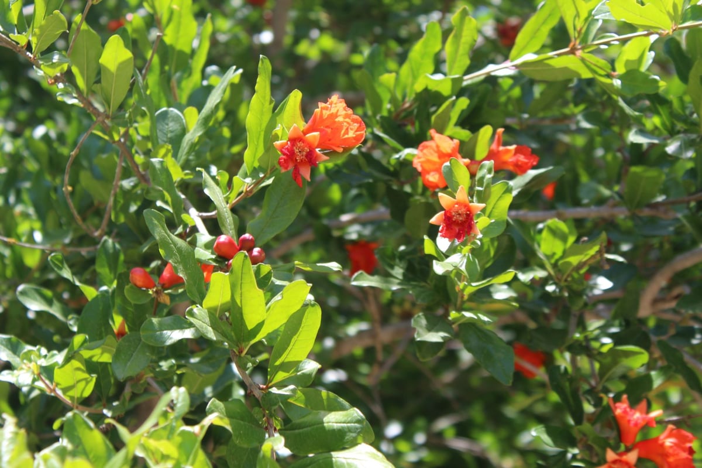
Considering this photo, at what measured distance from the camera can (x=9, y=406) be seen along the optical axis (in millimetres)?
1886

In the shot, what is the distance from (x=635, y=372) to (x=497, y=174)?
1.19 meters

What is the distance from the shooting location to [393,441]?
269 centimetres

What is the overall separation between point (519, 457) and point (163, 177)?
231 cm

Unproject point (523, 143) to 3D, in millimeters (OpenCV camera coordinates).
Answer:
(478, -252, 1917)

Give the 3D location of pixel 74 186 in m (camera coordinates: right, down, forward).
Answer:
(-0.81, -0.14, 2.03)

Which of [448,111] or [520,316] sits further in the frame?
[520,316]

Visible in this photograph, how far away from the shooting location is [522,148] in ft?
5.06

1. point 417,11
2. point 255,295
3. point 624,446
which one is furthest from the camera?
point 417,11

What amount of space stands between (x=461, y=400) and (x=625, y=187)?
4.98 feet

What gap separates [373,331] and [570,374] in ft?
2.54

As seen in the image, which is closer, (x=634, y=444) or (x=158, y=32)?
(x=634, y=444)

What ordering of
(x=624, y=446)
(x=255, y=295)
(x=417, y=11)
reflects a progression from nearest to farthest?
(x=255, y=295) → (x=624, y=446) → (x=417, y=11)

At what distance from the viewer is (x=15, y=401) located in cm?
221

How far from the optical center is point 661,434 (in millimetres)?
1531

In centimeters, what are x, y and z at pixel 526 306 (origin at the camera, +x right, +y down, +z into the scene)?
(45, 19, 178)

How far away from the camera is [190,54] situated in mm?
1790

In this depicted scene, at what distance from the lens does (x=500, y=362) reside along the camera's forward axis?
1.41 m

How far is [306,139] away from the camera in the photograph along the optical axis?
1.24 metres

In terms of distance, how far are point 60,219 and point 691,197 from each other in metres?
1.67

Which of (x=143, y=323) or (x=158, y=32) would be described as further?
(x=158, y=32)

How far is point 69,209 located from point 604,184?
1.62 m

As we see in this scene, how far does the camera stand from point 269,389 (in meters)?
1.20
